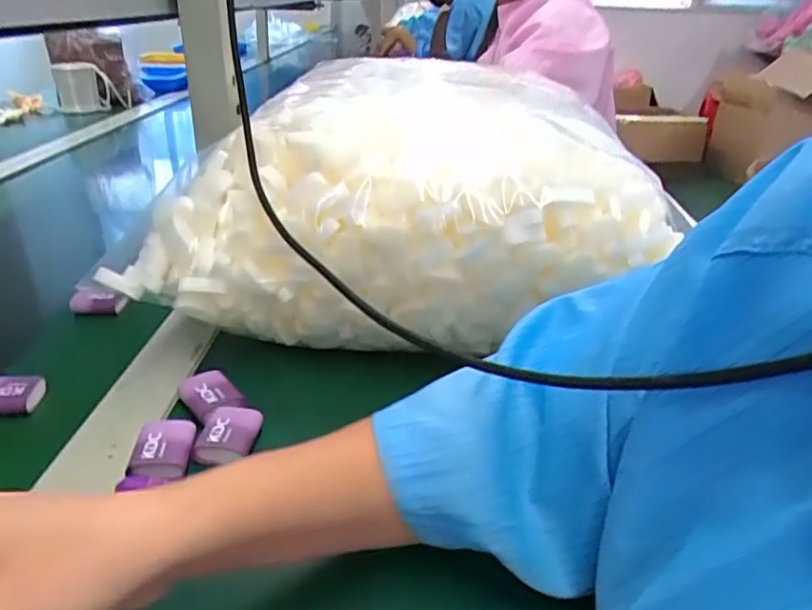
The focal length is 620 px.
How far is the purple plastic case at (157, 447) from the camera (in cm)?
38.7
